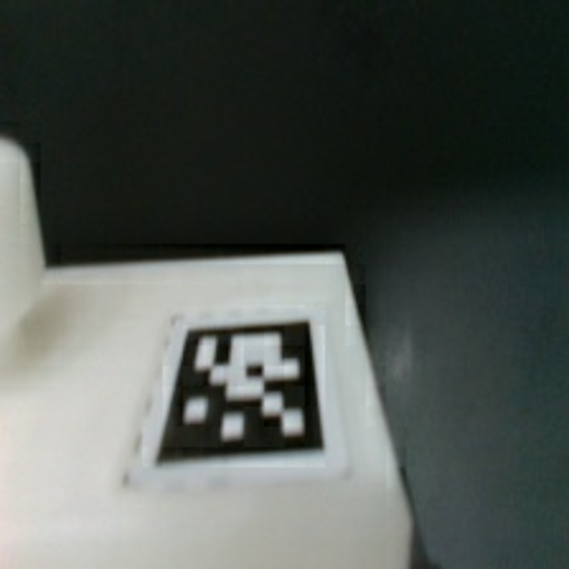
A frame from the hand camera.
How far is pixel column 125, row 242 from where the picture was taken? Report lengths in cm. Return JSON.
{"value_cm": 8.4}
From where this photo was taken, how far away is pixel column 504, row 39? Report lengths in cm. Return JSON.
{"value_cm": 7.9}
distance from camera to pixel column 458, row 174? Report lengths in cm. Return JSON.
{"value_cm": 8.4}
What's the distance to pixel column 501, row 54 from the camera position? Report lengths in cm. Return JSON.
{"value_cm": 8.0}
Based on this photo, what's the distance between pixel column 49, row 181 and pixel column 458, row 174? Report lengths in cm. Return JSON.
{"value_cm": 8.4}
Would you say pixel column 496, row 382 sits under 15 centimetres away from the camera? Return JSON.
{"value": true}
